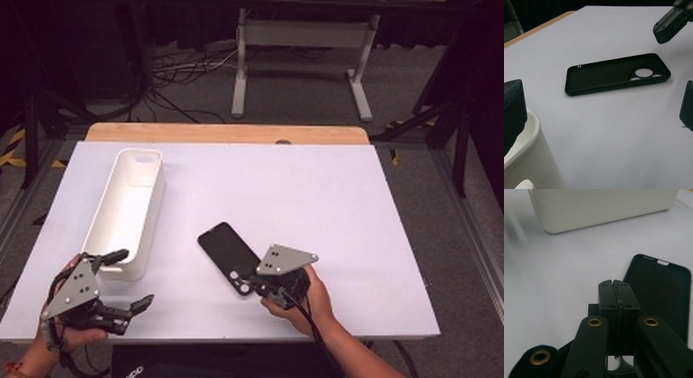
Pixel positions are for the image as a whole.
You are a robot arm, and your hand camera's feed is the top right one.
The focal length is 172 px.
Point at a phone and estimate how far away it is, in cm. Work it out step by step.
Pixel: (617, 75)
Edge pixels: (565, 82), (666, 66)
Span in the image = sqrt((666 - 565)^2 + (82 - 66)^2) = 102 px
Real span: about 17.5 cm
Depth = focal length * real span / span in the image = 172 * 17.5 / 102 = 29.5 cm
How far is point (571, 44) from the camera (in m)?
0.426
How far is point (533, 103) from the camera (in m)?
0.276
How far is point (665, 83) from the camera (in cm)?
26.9
